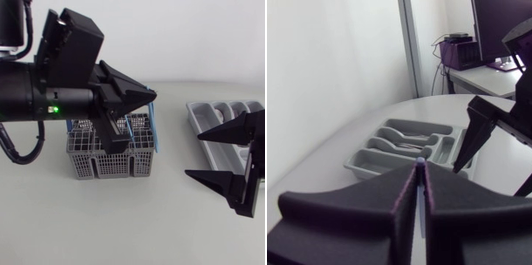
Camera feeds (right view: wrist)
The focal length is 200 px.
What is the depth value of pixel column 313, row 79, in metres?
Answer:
0.740
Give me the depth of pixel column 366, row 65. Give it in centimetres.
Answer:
99.5
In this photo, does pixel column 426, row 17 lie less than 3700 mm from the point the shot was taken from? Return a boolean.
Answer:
True
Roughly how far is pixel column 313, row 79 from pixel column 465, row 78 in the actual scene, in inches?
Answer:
35.2
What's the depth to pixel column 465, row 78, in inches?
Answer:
46.0
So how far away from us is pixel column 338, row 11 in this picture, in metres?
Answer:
0.759
